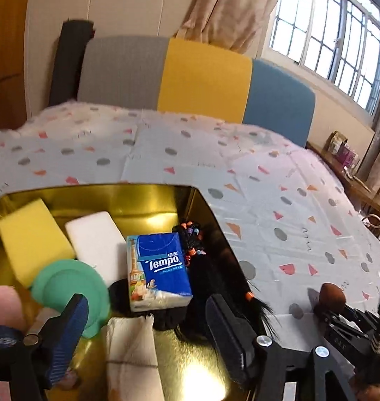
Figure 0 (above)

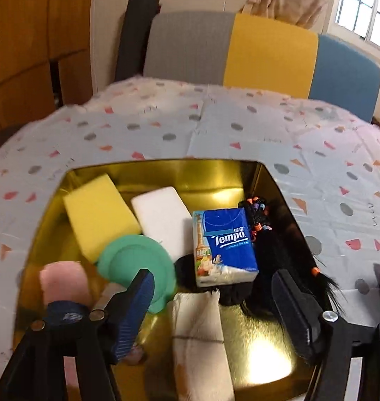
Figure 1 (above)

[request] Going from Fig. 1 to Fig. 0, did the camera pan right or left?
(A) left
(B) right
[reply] B
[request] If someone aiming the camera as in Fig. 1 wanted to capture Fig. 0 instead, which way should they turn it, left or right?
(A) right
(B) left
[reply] A
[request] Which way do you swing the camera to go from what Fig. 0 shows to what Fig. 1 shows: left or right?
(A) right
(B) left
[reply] B
